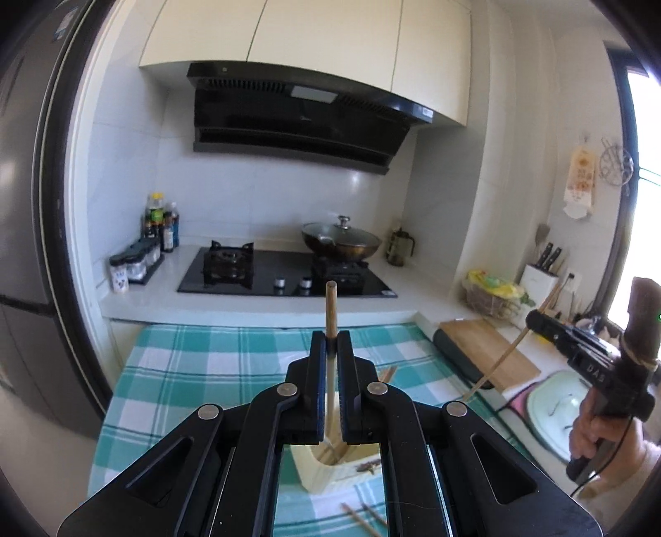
Report the point-to-point distance between point (115,265) and the checked cloth at (215,363). [mm] around 423 millimetres
Given the checked cloth at (215,363) and point (387,320), return the one farther from the camera. point (387,320)
Let me know the depth of point (115,265). [mm] around 550 millimetres
Please compare point (517,379) and point (325,118) and say which is nearer to the camera. point (517,379)
